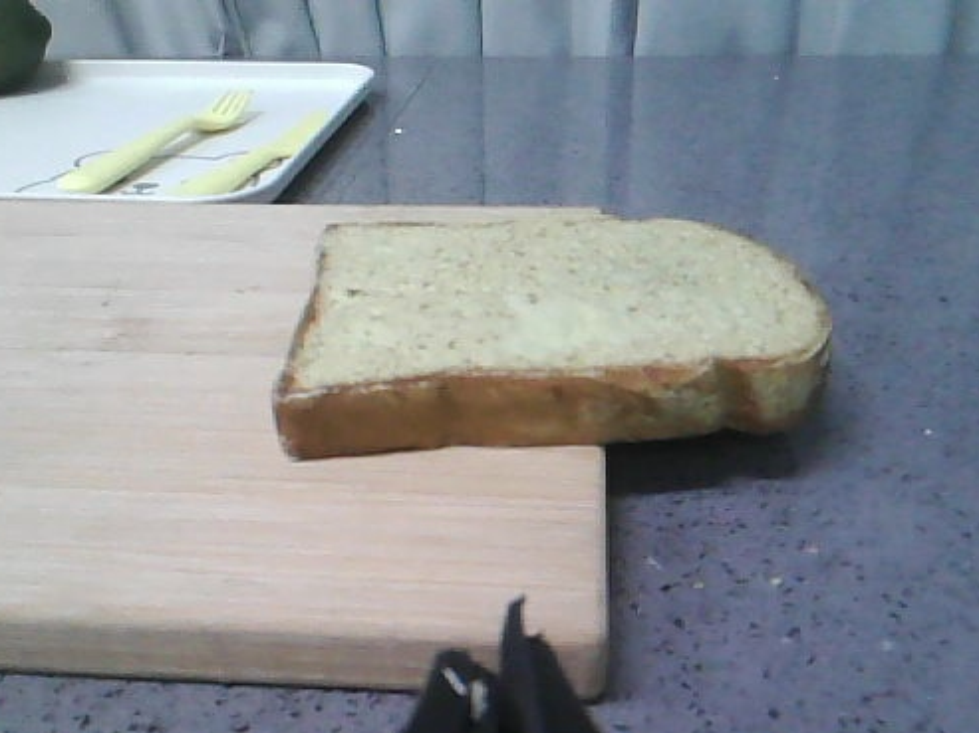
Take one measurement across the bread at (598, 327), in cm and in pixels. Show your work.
True size ~ 14.0 cm
Endpoints: (293, 343), (829, 316)
Size in pixels = sqrt((829 - 293)**2 + (343 - 316)**2) = 537 px
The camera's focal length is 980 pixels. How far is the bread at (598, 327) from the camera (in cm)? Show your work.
Distance = focal length * true size / size in pixels = 980 * 14.0 / 537 = 25.5 cm
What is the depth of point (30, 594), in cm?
19.7
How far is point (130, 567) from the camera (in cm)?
20.3
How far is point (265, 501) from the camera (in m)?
0.222
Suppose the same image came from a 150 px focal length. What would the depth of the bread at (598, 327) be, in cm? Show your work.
Distance = focal length * true size / size in pixels = 150 * 14.0 / 537 = 3.9 cm
